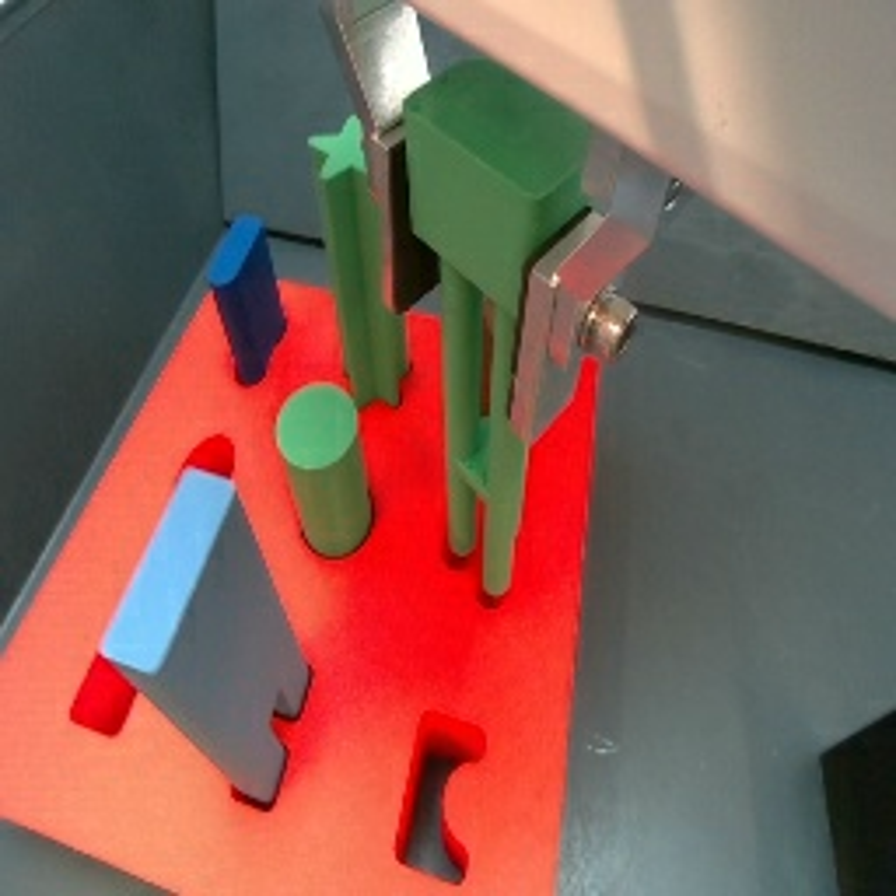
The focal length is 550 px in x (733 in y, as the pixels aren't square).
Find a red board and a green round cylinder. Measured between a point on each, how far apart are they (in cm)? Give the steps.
Red board: at (404, 649), depth ≈ 22.6 cm
Green round cylinder: at (320, 439), depth ≈ 21.3 cm
Difference across the image ≈ 7.2 cm
Depth difference = 22.6 − 21.3 = 1.3 cm
Distance = √(difference across the image² + depth difference²) = √(7.2² + 1.3²) = 7.3 cm
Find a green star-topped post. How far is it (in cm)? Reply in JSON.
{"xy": [376, 344], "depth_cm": 26.3}
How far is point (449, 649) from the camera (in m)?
0.23
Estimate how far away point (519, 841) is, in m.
0.19
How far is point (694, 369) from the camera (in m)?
0.36
